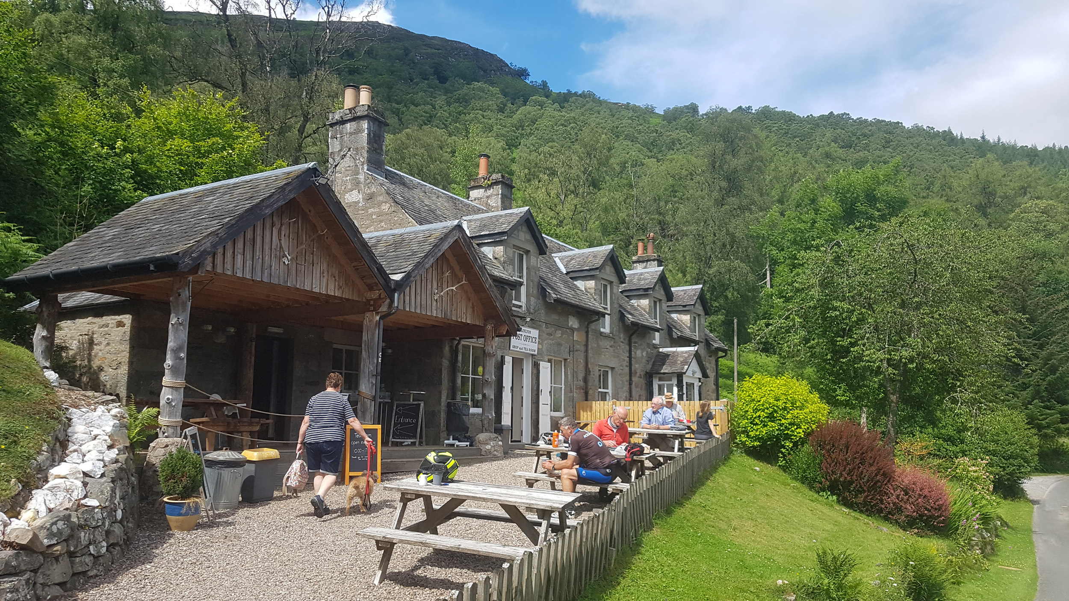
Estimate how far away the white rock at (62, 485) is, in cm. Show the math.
Edge pixels: (42, 487), (83, 487)
Real size ~ 35.2 cm
Apparent size = 83 - 42 = 41 px
Focal length ~ 730 px
Distance = focal length * real size / apparent size = 730 * 35.2 / 41 = 626.7 cm
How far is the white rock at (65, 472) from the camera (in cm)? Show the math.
Edge pixels: (47, 474), (82, 474)
Real size ~ 31.4 cm
Apparent size = 82 - 47 = 35 px
Distance = focal length * real size / apparent size = 730 * 31.4 / 35 = 654.9 cm
